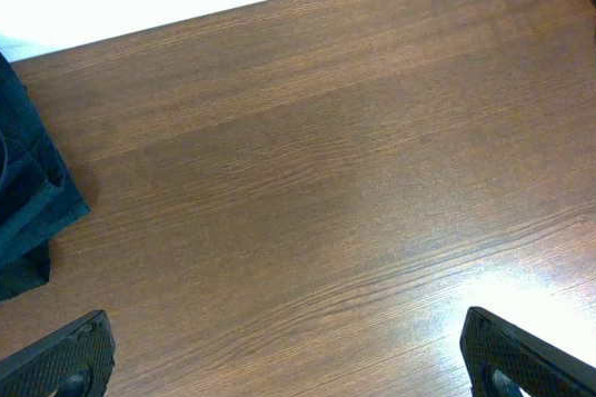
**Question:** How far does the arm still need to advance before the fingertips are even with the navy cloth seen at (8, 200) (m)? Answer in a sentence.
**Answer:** To be level with the navy cloth seen at (8, 200), the gripper must still advance 0.258 m.

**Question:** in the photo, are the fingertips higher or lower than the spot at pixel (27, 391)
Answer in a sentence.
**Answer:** The fingertips are higher in the photo.

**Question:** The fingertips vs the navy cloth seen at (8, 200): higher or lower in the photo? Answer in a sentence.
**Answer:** In the photo, the fingertips appear lower than the navy cloth seen at (8, 200).

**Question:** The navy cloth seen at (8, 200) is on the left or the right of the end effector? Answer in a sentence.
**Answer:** The side of the gripper that the navy cloth seen at (8, 200) is on is the left.

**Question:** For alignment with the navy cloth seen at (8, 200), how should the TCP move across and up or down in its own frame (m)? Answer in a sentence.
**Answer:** Aligning the claw with the navy cloth seen at (8, 200) in the tool frame takes 0.290 m to the left and 0.089 m down.

